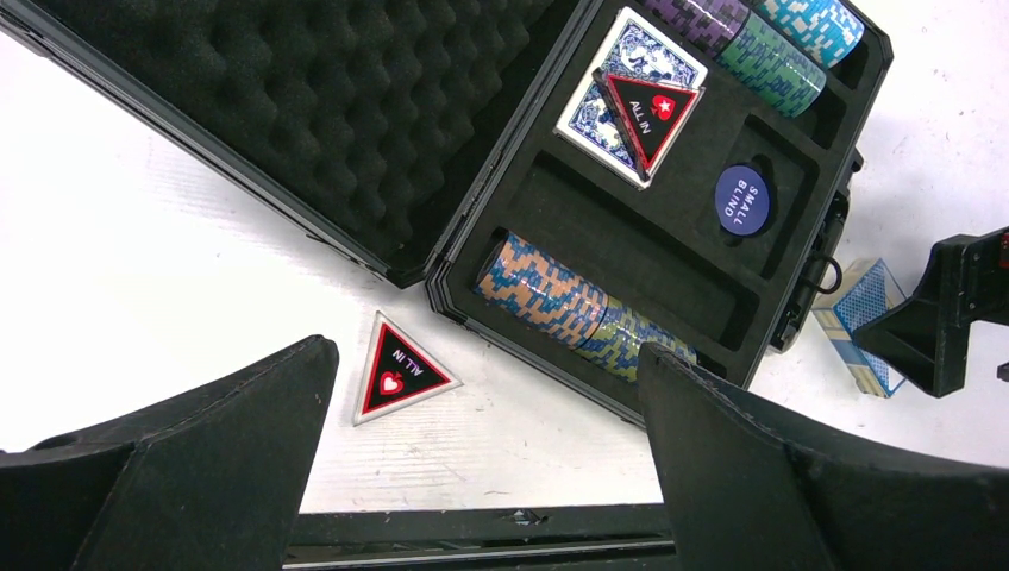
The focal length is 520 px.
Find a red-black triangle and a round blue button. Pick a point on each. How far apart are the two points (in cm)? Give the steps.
Red-black triangle: at (405, 375), depth ≈ 31.7 cm
Round blue button: at (740, 189), depth ≈ 35.0 cm
Offset in the image plane ≈ 25.4 cm
Depth offset = 35.0 - 31.7 = 3.3 cm
Distance = √(offset in the image plane² + depth offset²) = √(25.4² + 3.3²) = 25.6 cm
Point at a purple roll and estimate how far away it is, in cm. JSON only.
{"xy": [720, 23], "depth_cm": 31.1}
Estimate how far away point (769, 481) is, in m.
0.07
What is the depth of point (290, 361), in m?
0.12
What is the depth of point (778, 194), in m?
0.35
